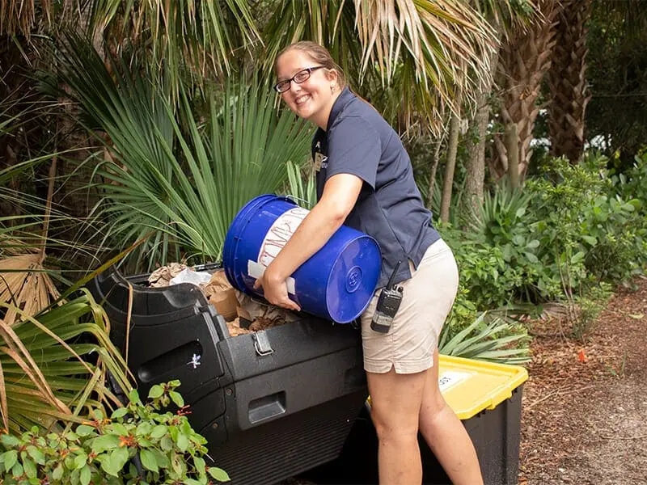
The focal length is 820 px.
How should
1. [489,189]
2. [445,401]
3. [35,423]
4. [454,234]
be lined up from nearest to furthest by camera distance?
[35,423] < [445,401] < [454,234] < [489,189]

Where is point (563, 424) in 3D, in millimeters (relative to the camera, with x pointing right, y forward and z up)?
(1302, 4438, -990)

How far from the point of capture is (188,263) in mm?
3815

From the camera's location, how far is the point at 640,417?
14.8ft

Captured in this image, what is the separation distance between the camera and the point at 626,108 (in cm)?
1243

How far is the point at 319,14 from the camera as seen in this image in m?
3.89

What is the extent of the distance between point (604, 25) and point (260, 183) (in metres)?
10.1

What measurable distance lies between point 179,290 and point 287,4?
2112 millimetres

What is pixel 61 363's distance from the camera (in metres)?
2.42

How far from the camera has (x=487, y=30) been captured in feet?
15.4

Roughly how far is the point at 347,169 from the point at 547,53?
6478 millimetres

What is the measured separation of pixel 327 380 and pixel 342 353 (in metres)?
0.11

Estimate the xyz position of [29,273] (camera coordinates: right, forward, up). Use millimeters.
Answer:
(-981, 2717, -104)

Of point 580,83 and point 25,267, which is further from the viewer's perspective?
point 580,83

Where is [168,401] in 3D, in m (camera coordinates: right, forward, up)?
(-0.45, 2.35, -0.46)

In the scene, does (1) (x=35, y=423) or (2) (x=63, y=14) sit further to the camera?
(2) (x=63, y=14)

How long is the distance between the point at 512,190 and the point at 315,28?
454 cm

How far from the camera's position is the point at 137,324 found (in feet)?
8.50

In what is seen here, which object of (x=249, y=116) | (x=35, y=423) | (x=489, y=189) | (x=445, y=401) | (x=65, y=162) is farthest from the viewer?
(x=489, y=189)

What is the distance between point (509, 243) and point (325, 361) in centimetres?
425

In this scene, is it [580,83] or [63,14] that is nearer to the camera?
[63,14]

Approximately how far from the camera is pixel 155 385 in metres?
2.42

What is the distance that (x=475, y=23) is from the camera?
445cm
